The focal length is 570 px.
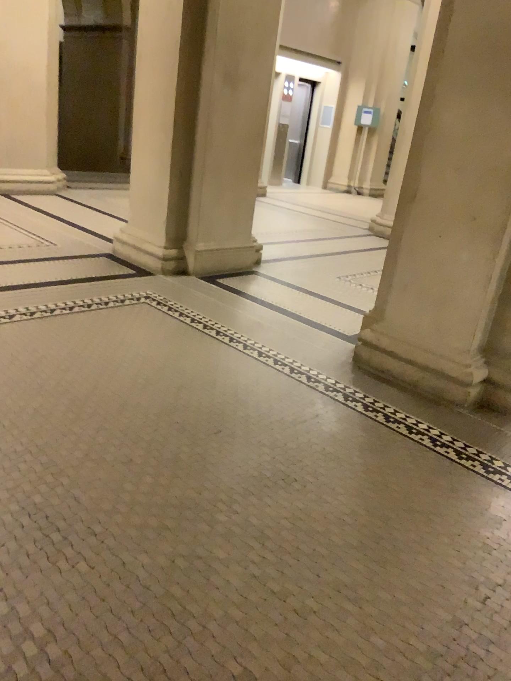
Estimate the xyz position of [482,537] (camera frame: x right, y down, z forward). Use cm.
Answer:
(79, 71, 198)

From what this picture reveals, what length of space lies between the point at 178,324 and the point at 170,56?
7.06ft

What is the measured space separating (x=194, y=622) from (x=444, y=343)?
2.09m

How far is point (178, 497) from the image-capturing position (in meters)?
1.98

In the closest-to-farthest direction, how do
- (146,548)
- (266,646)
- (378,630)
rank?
(266,646) → (378,630) → (146,548)

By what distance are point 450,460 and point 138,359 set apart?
161 centimetres

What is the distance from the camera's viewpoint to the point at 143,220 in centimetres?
484

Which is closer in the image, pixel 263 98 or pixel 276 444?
pixel 276 444

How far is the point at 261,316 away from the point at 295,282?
3.03 ft

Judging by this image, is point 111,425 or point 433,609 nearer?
point 433,609

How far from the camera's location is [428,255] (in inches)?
121

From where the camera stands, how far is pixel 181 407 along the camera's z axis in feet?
8.46

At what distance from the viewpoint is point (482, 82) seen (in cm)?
273

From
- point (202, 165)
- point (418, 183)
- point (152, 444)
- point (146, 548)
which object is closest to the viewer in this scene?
point (146, 548)

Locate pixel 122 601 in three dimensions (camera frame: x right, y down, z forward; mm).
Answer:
(-359, 728, 1540)

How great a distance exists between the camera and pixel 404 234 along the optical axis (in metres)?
3.19

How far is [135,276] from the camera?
4426 millimetres

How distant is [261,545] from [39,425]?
1051 millimetres

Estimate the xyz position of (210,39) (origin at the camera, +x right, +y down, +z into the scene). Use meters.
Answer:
(-0.33, -2.16, 4.18)

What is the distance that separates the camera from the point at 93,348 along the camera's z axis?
120 inches

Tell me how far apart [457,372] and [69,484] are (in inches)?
80.3

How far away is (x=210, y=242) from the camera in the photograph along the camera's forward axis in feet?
15.6

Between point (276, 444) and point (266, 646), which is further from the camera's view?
point (276, 444)
